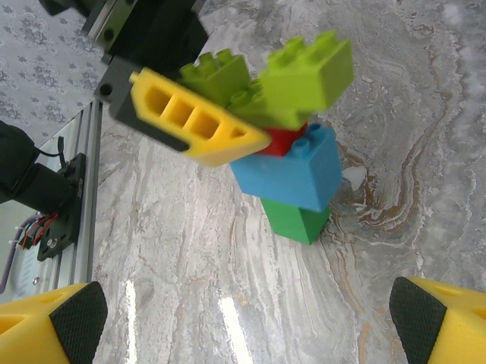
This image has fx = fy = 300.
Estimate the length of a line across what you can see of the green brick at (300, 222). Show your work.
Actual size ≈ 4.0 cm
Edge pixels: (268, 219), (324, 225)
Size in pixels = √((324 - 268)² + (225 - 219)²) = 56 px
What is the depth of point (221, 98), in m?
0.153
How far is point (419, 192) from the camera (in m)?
0.196
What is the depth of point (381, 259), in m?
0.187
